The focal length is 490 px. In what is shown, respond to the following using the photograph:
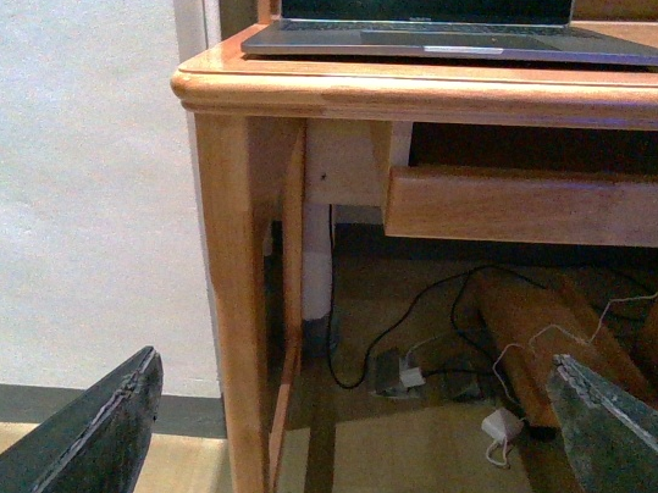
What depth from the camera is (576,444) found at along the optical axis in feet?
0.300

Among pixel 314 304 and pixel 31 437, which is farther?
pixel 314 304

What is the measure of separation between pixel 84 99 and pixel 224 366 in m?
0.398

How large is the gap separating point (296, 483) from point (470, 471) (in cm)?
31.8

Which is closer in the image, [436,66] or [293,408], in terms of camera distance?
[436,66]

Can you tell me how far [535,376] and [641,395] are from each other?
182 mm

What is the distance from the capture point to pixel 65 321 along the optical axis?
2.561 feet

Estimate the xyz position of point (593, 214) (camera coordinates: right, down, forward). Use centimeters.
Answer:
(17.7, -2.1, 33.2)

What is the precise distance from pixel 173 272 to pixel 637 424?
70.4 centimetres

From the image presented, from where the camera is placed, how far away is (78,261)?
72.1 centimetres

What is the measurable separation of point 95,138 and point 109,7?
0.522 feet

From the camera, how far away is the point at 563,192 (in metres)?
0.326

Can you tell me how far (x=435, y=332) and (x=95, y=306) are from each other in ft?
2.550

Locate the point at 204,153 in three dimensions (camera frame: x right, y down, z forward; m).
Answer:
(-0.086, -0.064, 0.336)

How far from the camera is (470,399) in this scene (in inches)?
40.22

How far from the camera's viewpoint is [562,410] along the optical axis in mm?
97

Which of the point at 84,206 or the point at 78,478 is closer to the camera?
the point at 78,478

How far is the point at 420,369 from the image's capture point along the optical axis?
1047 millimetres

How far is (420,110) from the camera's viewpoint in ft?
0.988

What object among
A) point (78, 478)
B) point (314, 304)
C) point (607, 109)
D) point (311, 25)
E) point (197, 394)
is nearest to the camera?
point (78, 478)

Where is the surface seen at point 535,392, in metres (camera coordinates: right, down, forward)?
(0.388, 0.275, 0.917)

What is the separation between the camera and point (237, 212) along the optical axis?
36.0 cm

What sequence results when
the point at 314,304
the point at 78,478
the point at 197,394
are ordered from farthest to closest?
the point at 314,304
the point at 197,394
the point at 78,478
